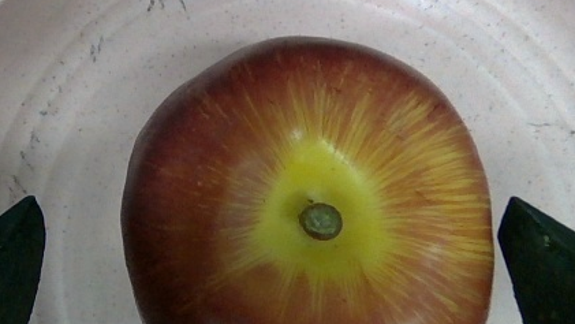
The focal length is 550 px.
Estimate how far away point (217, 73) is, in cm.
10.4
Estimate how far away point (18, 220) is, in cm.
8.9
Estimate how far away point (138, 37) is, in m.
0.16
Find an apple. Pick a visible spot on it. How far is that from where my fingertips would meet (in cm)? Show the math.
Where the fingertips would meet: at (270, 216), depth ≈ 10.2 cm
Apple: at (307, 215), depth ≈ 9.0 cm
Ahead = object depth - fingertip depth = 9.0 - 10.2 = -1.2 cm
Right of the fingertips ≈ 0.5 cm
Down from the fingertips ≈ -0.2 cm
Straight-line distance = √(ahead² + right² + down²) = √((-1.2)² + 0.5² + (-0.2)²) = 1.3 cm
